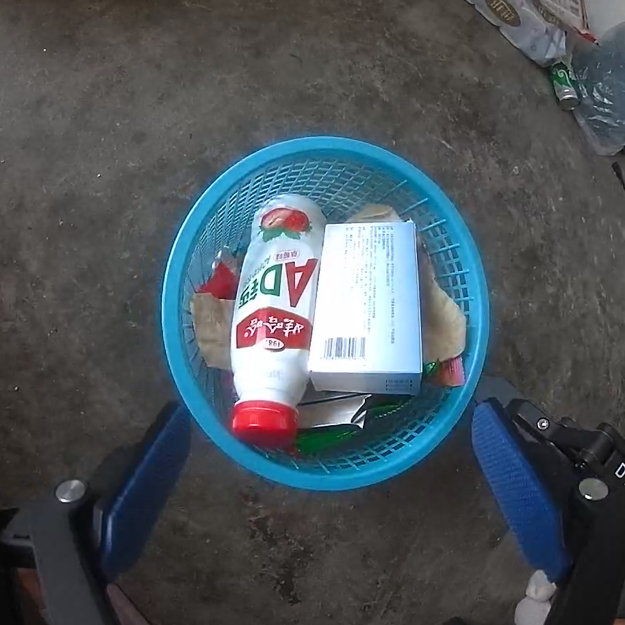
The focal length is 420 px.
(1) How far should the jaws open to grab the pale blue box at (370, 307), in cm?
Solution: Best guess: 7.3 cm.
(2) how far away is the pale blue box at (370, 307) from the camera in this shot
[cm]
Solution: About 28.6 cm from the camera.
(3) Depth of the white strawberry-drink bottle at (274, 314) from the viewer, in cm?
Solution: Estimated at 27.3 cm.
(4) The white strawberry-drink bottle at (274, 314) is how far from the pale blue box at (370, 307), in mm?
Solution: Estimated: 65 mm.
